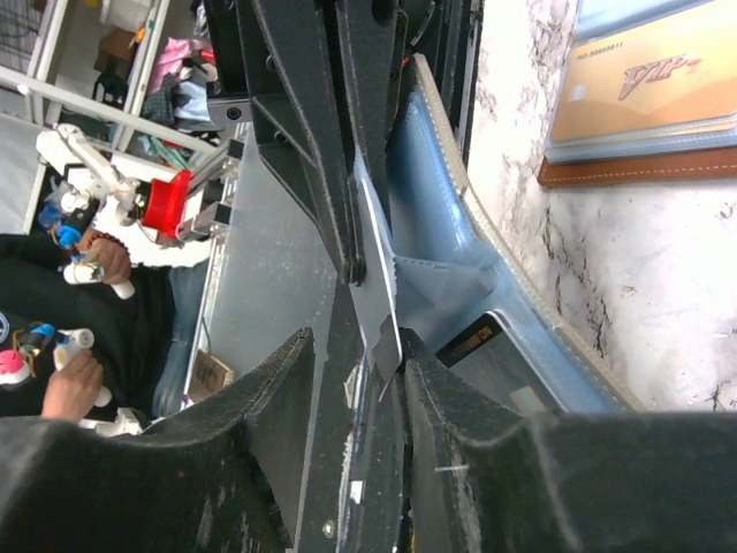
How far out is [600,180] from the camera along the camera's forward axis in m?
0.223

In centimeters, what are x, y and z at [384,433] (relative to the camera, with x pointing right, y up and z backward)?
(0.9, -11.3, -33.2)

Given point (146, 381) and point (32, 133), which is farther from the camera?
point (32, 133)

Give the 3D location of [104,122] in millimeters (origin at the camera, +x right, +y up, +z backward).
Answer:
(-1266, 742, -2109)

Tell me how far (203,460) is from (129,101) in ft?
7.033

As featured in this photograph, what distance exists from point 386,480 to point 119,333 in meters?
0.871

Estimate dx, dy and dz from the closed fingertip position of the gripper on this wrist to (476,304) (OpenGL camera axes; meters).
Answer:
(0.034, 0.013, 0.025)

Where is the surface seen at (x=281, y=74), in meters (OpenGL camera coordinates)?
(-0.027, 0.060, -0.132)

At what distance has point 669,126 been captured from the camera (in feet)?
0.641

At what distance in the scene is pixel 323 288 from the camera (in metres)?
0.445

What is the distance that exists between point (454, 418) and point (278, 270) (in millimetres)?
490

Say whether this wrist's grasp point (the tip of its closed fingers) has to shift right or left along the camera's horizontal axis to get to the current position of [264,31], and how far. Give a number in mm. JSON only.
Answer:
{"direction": "left", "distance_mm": 25}

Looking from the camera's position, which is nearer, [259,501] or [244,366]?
[259,501]

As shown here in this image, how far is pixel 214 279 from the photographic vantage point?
0.758 metres

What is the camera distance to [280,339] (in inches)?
19.78

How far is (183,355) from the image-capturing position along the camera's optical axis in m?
0.959

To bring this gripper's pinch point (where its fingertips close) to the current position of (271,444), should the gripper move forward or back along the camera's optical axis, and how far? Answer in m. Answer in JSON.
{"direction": "back", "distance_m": 0.072}

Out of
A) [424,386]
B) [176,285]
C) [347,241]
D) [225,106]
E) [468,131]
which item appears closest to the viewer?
[424,386]

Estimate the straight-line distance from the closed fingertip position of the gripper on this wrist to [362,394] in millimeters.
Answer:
221

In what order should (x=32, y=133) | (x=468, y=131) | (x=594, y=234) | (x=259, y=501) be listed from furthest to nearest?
(x=32, y=133) → (x=468, y=131) → (x=594, y=234) → (x=259, y=501)

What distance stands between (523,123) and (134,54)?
2247mm

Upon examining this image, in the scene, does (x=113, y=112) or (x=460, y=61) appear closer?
(x=460, y=61)

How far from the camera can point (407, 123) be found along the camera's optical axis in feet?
0.495

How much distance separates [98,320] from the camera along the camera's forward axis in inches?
39.12

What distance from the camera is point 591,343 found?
217mm

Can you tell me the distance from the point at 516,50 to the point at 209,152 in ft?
6.222

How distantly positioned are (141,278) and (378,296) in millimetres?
1088
